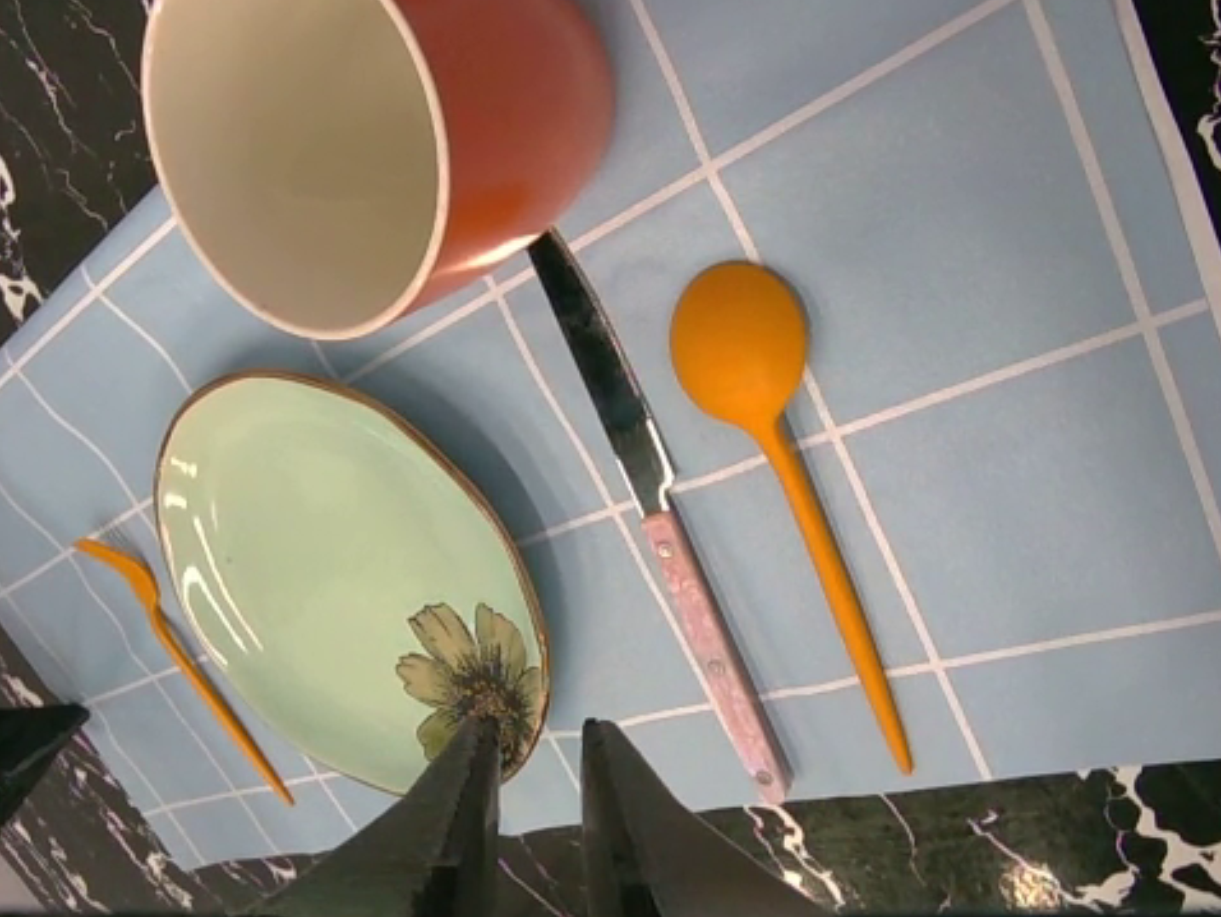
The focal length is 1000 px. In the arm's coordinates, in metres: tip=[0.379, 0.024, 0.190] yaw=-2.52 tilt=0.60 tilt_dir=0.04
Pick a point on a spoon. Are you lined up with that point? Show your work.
Spoon: at (739, 335)
Where the gripper would land if lowered straight down: (857, 382)
Error right in the image ≈ -0.030 m
Error up in the image ≈ 0.013 m
Image right, in the arm's axes = (cos(yaw), sin(yaw)) = (cos(-2.52), sin(-2.52)) = (-0.813, -0.582)
Image up, in the arm's axes = (-sin(yaw), cos(yaw)) = (0.582, -0.813)
Move = error right × image right + error up × image up = -0.030 × (-0.813, -0.582) + 0.013 × (0.582, -0.813) = (0.032, 0.007) m
New position = tip + move = (0.379, 0.024) + (0.032, 0.007) = (0.411, 0.031) m
Length of the move = √(0.032² + 0.007²) = 0.033 m
Lined up (within 0.02 m)? 0.033 ≥ 0.02, so no
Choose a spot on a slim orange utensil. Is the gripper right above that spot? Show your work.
Slim orange utensil: at (116, 555)
Where the gripper would land if lowered straight down: (857, 382)
Error right in the image ≈ -0.353 m
Error up in the image ≈ -0.148 m
Image right, in the arm's axes = (cos(yaw), sin(yaw)) = (cos(-2.52), sin(-2.52)) = (-0.813, -0.582)
Image up, in the arm's axes = (-sin(yaw), cos(yaw)) = (0.582, -0.813)
Move = error right × image right + error up × image up = -0.353 × (-0.813, -0.582) + (-0.148) × (0.582, -0.813) = (0.201, 0.326) m
New position = tip + move = (0.379, 0.024) + (0.201, 0.326) = (0.580, 0.350) m
Length of the move = √(0.201² + 0.326²) = 0.383 m
Lined up (within 0.02 m)? 0.383 ≥ 0.02, so no
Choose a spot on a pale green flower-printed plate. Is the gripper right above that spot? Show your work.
Pale green flower-printed plate: at (353, 591)
Where the gripper would land if lowered straight down: (857, 382)
Error right in the image ≈ -0.193 m
Error up in the image ≈ -0.121 m
Image right, in the arm's axes = (cos(yaw), sin(yaw)) = (cos(-2.52), sin(-2.52)) = (-0.813, -0.582)
Image up, in the arm's axes = (-sin(yaw), cos(yaw)) = (0.582, -0.813)
Move = error right × image right + error up × image up = -0.193 × (-0.813, -0.582) + (-0.121) × (0.582, -0.813) = (0.086, 0.211) m
New position = tip + move = (0.379, 0.024) + (0.086, 0.211) = (0.465, 0.235) m
Length of the move = √(0.086² + 0.211²) = 0.228 m
Lined up (within 0.02 m)? 0.228 ≥ 0.02, so no
